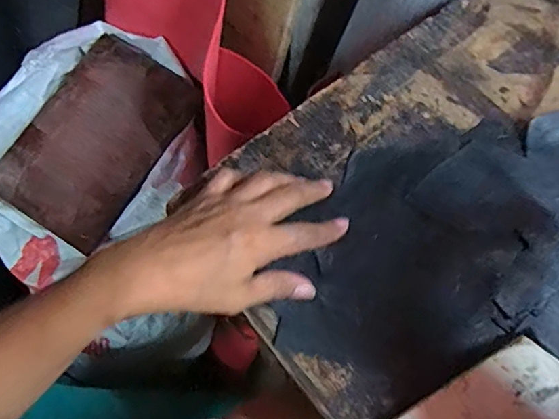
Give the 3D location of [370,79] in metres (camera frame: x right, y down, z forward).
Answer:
(0.076, -0.111, 0.447)

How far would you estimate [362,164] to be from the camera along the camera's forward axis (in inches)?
16.22

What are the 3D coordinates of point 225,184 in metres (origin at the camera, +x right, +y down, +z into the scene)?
(-0.039, -0.018, 0.361)

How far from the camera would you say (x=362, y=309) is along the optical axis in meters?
0.358

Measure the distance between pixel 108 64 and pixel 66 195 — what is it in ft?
0.667

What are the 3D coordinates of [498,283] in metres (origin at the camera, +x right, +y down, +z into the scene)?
(0.150, 0.052, 0.367)

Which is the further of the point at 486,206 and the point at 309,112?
the point at 309,112

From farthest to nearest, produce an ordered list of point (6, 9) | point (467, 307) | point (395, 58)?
point (6, 9), point (395, 58), point (467, 307)

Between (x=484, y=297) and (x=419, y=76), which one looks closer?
(x=484, y=297)

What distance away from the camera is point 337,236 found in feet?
1.214

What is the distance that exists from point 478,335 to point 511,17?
0.295 meters

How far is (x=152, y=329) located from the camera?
74.6cm

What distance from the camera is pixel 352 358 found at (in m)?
0.352

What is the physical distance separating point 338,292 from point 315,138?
0.132m

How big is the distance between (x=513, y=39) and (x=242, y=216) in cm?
31.1

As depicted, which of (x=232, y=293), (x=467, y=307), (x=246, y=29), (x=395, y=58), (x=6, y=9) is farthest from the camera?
(x=6, y=9)

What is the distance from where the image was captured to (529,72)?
0.456m

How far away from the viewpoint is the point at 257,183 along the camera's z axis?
0.355 metres

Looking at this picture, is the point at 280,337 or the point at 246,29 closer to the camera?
the point at 280,337

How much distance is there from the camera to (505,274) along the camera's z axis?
14.56 inches

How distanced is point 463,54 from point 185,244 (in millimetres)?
308

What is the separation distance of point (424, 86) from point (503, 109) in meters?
0.066

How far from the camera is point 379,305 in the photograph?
14.11 inches
